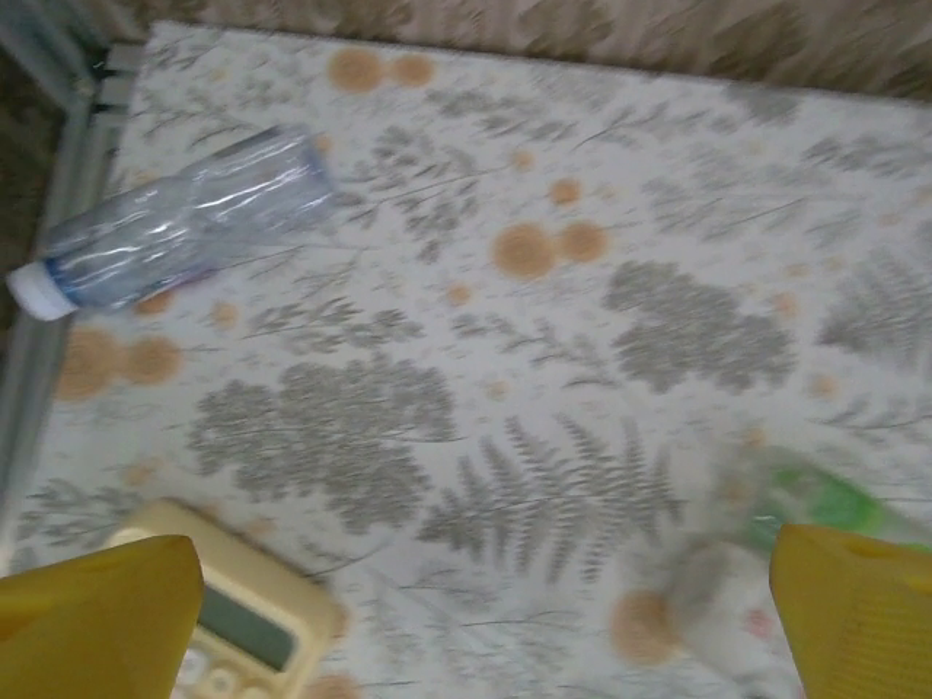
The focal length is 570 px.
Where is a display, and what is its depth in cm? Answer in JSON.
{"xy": [241, 624], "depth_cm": 28.7}
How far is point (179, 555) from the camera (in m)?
0.09
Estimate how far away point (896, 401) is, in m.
0.37
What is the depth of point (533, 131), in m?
0.40
